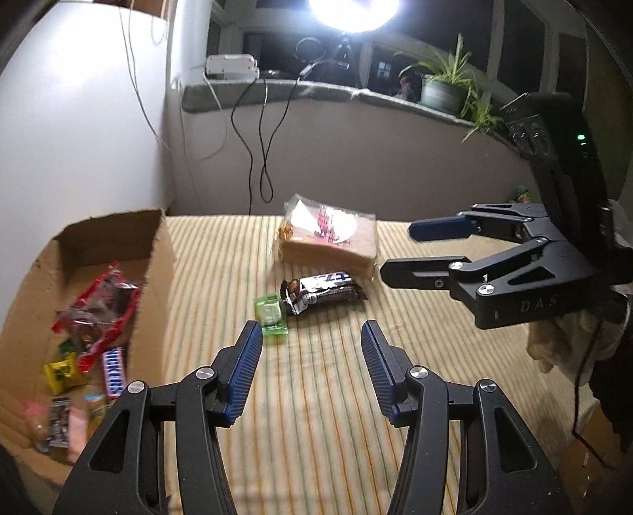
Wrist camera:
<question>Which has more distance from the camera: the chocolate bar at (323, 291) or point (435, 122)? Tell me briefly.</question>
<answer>Point (435, 122) is farther.</answer>
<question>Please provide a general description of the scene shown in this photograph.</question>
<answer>Black gripper jaws with blue pads extend over a table covered with a striped cloth, on which several wrapped food items rest. An open cardboard box containing assorted packaged snacks stands on the left, and another black gripper reaches in from the right. A bright lamp and a potted plant are visible near the window in the background.</answer>
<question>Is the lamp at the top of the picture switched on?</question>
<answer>Yes, the lamp at the top of the picture is switched on.</answer>
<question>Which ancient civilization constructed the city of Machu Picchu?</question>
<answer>Machu Picchu was constructed by the Inca civilization.</answer>
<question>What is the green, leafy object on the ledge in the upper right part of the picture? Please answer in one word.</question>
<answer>Plant</answer>
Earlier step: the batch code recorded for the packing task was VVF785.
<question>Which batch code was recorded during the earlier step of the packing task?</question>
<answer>The batch code VVF785</answer>
